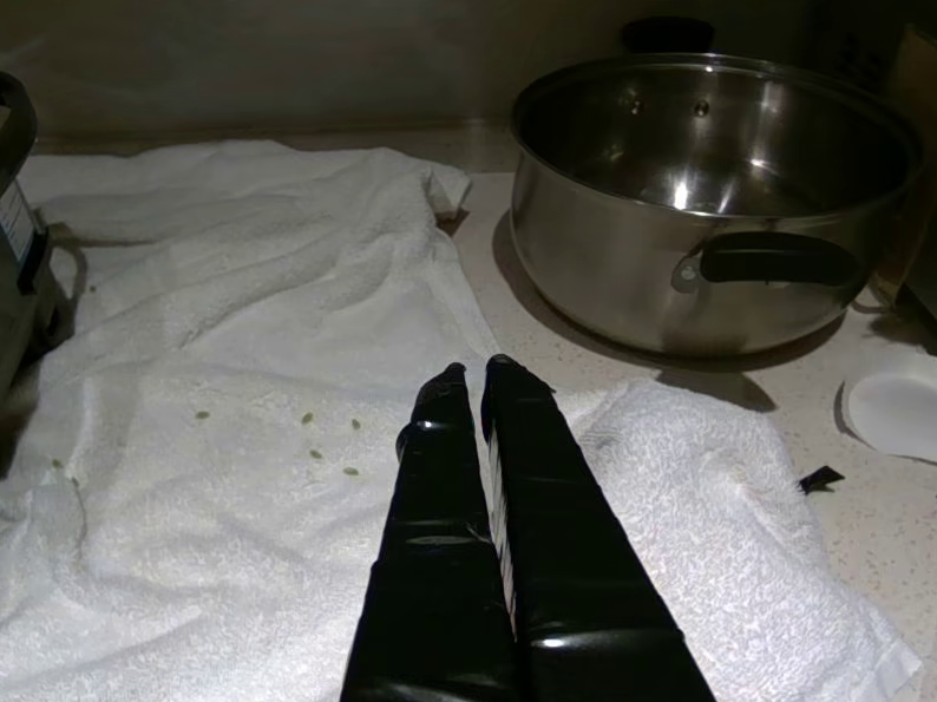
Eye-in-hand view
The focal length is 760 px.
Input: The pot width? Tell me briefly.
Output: The width across the pot works out to 22.2 cm.
